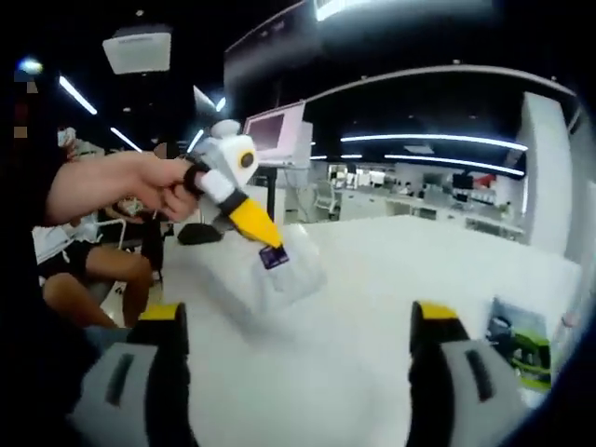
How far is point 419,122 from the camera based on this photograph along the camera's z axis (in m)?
3.421

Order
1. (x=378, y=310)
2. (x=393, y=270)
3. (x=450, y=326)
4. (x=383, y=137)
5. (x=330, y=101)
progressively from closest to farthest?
(x=450, y=326), (x=378, y=310), (x=393, y=270), (x=330, y=101), (x=383, y=137)

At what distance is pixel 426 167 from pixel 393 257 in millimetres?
5262

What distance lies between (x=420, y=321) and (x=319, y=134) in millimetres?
6203

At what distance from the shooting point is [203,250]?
327 millimetres

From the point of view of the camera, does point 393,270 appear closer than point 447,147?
Yes

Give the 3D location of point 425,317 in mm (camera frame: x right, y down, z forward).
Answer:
(65, 49, 75)

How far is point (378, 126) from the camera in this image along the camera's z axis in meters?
4.352

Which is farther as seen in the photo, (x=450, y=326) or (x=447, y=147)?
(x=447, y=147)

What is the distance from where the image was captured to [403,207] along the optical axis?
275.1 centimetres

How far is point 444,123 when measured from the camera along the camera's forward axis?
2966 mm

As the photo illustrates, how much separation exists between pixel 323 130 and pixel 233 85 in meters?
5.213

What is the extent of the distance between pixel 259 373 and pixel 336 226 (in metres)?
0.522

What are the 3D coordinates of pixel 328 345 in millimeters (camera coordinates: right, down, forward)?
(26, 103, 137)

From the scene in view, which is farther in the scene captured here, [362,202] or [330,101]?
[330,101]

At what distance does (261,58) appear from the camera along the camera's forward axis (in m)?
0.666

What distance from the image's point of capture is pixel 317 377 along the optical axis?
0.342 ft

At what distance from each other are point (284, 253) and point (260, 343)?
0.260 ft

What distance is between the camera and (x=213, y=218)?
180mm

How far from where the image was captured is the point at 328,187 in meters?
3.606

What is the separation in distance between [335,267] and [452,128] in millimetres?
4861

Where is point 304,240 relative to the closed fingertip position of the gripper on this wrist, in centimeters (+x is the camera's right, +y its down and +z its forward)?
(-0.5, -3.9, 3.7)

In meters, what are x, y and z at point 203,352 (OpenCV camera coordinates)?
(-0.073, 0.101, 0.114)

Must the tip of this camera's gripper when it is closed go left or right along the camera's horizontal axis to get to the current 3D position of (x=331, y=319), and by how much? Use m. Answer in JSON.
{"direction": "right", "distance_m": 0.023}

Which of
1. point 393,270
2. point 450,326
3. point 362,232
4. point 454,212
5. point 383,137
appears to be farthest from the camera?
point 383,137

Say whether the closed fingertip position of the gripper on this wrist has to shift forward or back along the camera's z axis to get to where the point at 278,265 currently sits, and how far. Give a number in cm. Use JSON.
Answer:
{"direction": "forward", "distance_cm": 2.4}

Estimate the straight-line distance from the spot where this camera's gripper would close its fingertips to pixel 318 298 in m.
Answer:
0.091
